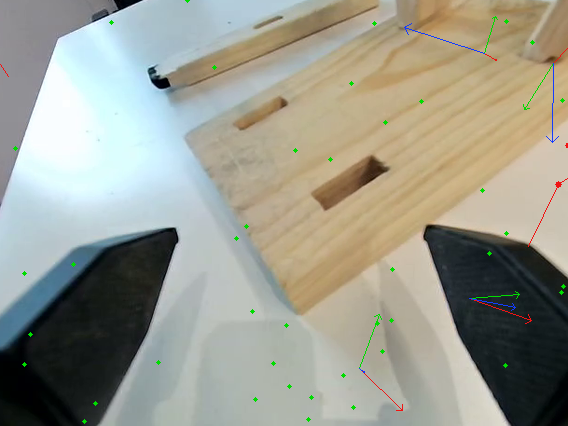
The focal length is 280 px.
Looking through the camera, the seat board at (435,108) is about fourteen centimetres away.
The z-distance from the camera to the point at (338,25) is thirty centimetres.
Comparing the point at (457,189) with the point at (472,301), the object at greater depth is the point at (457,189).
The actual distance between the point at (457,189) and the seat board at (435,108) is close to four centimetres.
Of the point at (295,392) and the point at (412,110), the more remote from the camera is the point at (412,110).
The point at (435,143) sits thirteen centimetres from the camera.
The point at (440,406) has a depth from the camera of nine centimetres.
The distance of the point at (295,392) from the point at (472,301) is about seven centimetres.
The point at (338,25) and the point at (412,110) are twenty centimetres apart.
